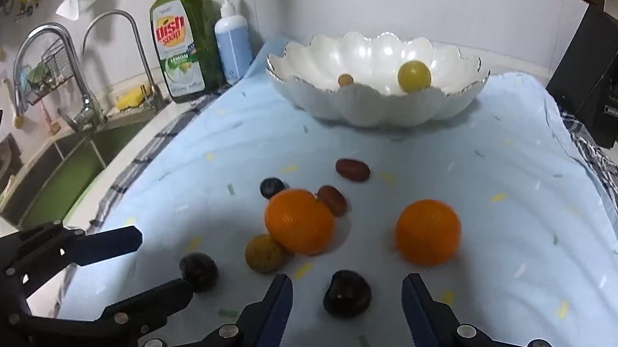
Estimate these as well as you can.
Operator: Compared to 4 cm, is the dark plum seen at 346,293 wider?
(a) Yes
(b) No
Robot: (b) No
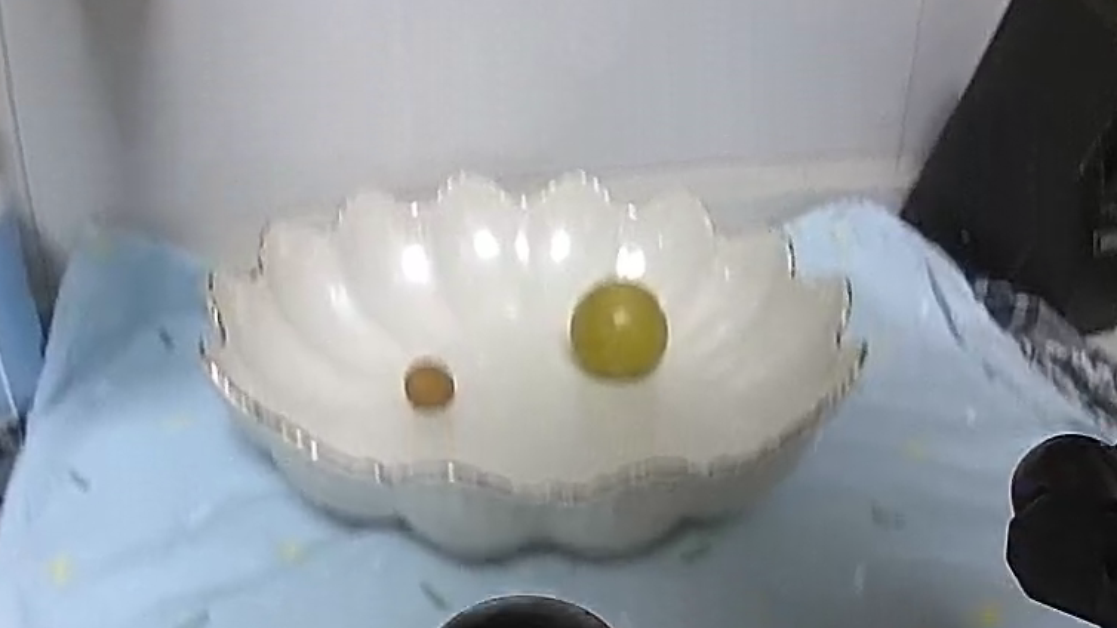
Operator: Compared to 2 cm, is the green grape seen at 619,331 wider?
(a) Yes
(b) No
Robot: (a) Yes
